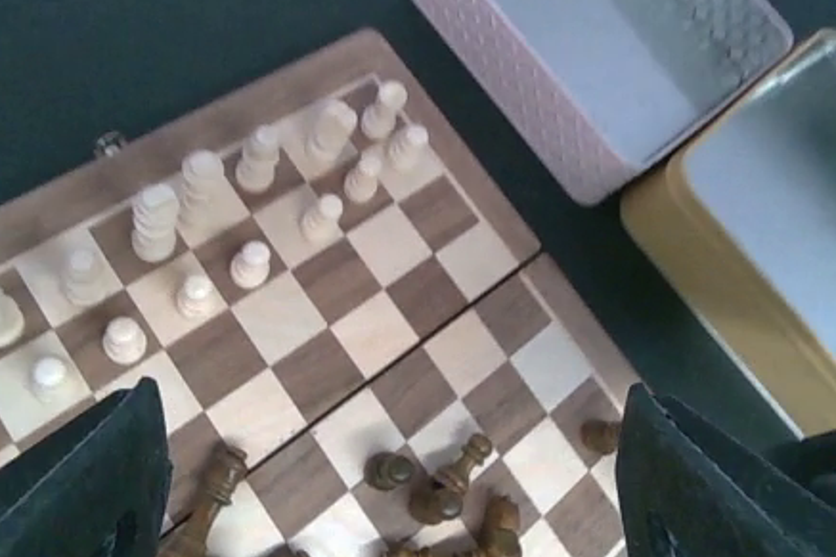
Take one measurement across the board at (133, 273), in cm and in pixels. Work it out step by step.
Physical size ≈ 12.6 cm
Opposite edges: (82, 168), (215, 440)
Apparent size = √((215 - 82)² + (440 - 168)²) = 303 px
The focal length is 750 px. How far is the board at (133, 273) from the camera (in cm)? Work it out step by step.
Depth = focal length × physical size / apparent size = 750 × 12.6 / 303 = 31.2 cm
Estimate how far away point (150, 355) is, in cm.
29.6
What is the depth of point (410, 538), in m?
0.297
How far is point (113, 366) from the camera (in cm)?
29.0
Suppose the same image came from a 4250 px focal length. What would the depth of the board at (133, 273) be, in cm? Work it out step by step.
Depth = focal length × physical size / apparent size = 4250 × 12.6 / 303 = 176.7 cm
